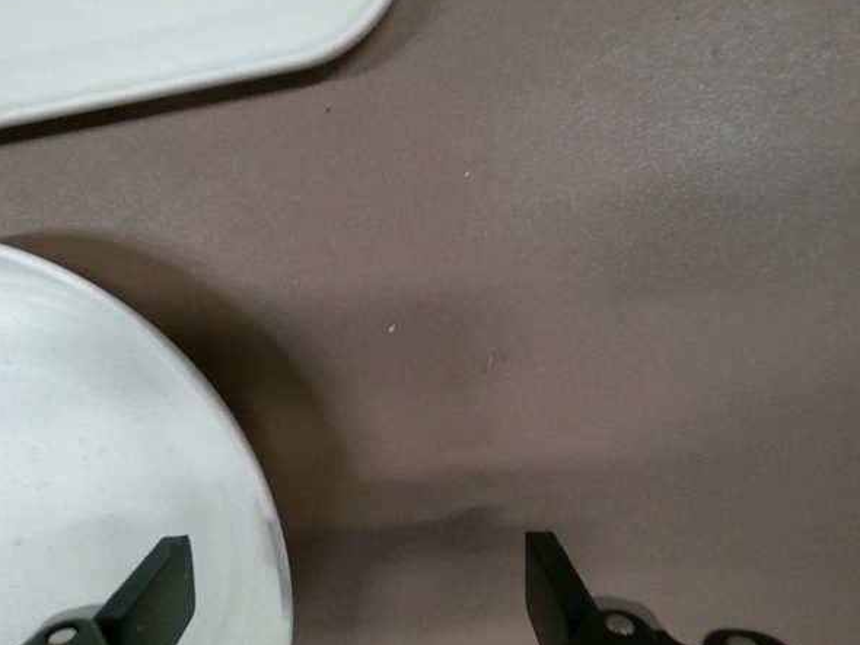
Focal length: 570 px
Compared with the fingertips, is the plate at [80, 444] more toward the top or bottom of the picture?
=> Top
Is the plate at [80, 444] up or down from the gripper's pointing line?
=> Up
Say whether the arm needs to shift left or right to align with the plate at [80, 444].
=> Left
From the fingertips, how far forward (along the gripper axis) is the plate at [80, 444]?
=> 0.7 inches
